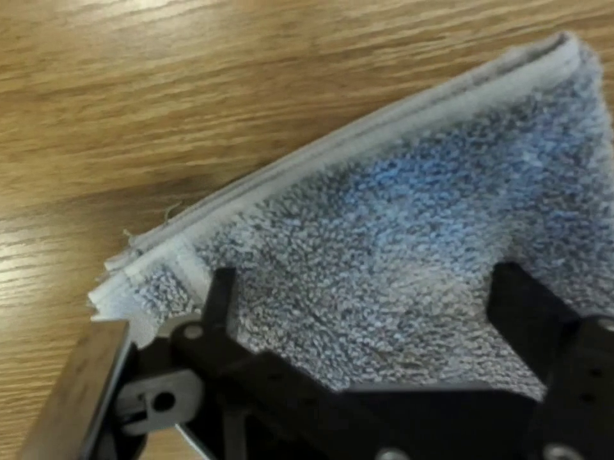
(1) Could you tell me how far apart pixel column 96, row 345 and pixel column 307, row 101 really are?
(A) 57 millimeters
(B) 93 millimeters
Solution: B
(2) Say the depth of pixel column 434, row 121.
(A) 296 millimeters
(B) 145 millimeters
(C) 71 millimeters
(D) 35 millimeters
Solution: B
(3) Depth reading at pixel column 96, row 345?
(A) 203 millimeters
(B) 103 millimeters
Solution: B
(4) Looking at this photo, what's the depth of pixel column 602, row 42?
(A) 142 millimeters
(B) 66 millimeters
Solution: A
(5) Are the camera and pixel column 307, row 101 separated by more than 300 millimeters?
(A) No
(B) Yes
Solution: A
